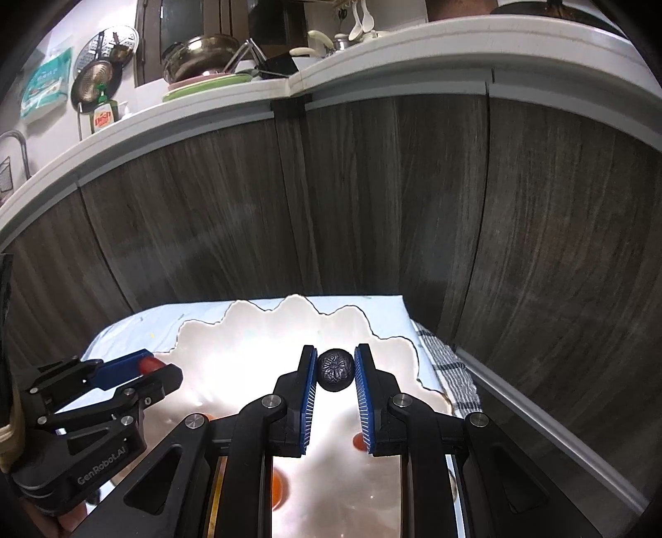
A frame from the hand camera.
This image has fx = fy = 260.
[INFO] estimated depth of the spot at pixel (263, 139) (centimeters): 42.0
[INFO] estimated depth of the dark round fruit at (335, 369) (centimeters): 11.4
[INFO] estimated depth of the spot at pixel (414, 277) (centimeters): 35.0
[INFO] estimated depth of the spot at pixel (252, 223) (centimeters): 49.1
